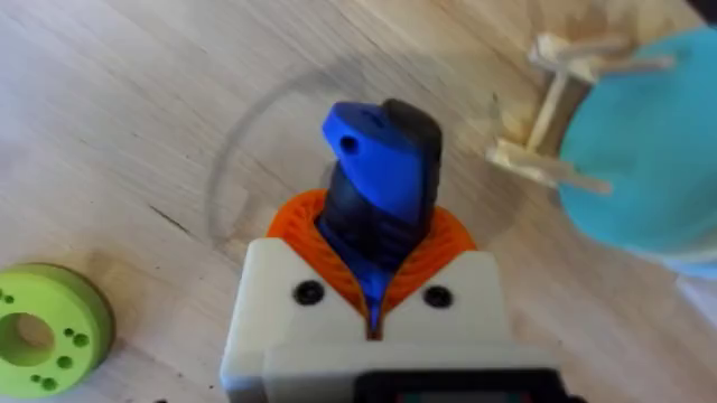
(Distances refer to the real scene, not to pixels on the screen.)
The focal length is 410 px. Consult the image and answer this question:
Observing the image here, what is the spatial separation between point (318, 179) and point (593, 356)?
0.253 metres

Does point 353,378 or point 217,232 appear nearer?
point 353,378

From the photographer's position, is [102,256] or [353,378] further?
[102,256]

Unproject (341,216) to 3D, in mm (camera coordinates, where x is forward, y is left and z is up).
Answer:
(166, 9, -8)

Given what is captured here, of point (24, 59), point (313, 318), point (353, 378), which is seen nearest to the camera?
point (353, 378)

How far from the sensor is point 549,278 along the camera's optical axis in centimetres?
30.3

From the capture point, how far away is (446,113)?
0.274 metres

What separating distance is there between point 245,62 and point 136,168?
0.099m

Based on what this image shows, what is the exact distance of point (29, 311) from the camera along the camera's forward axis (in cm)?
25.6

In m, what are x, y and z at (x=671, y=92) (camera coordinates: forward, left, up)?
(0.210, -0.158, 0.053)

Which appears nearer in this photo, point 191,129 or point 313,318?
point 313,318

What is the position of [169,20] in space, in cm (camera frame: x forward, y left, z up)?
(25.1, 11.8, 10.8)

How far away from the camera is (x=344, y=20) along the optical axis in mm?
258

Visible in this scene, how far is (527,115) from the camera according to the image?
0.278 meters

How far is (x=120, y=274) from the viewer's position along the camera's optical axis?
0.277 metres

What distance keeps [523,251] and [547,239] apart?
0.019 meters

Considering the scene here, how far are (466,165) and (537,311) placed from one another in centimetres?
12.6

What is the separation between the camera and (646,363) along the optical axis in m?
0.324

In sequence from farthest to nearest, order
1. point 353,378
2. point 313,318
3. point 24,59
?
point 24,59 → point 313,318 → point 353,378

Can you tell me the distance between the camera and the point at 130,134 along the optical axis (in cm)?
26.1

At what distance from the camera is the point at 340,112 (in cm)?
16.4

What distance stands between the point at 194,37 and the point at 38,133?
11.5cm

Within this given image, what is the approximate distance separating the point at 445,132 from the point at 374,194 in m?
0.132
